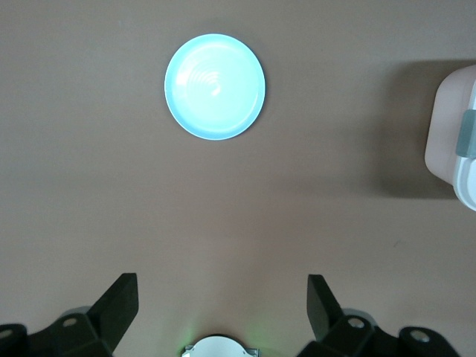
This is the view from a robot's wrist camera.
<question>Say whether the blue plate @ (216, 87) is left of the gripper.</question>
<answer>Yes</answer>
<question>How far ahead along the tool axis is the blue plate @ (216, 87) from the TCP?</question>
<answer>Approx. 15.2 in.</answer>
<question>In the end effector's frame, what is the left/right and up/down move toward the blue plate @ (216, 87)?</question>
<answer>1.4 in left, then 8.0 in up.</answer>
